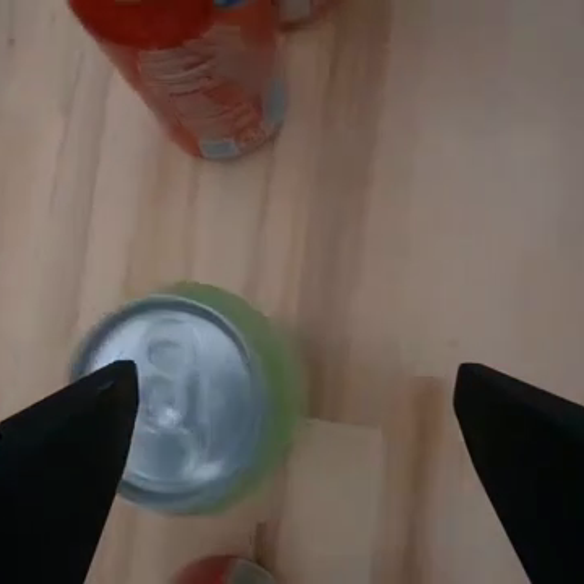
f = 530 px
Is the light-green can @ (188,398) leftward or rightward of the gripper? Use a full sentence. Horizontally, the light-green can @ (188,398) is offset from the gripper to the left.
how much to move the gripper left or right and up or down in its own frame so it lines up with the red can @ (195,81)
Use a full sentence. It's 3.2 cm left and 6.4 cm up in the gripper's frame.
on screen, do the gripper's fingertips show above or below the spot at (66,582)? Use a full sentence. In the photo, the gripper's fingertips are above the spot at (66,582).
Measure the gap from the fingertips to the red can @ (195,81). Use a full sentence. The separation between the fingertips and the red can @ (195,81) measures 12.8 cm.
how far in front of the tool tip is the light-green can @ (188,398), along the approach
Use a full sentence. Counting only the direction the gripper points, the light-green can @ (188,398) is ahead of the jaw tips by 1.7 cm.
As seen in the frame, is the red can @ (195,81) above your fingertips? Yes.
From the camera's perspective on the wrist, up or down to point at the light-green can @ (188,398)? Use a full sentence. In the camera picture, the vertical way to aim at the light-green can @ (188,398) is down.
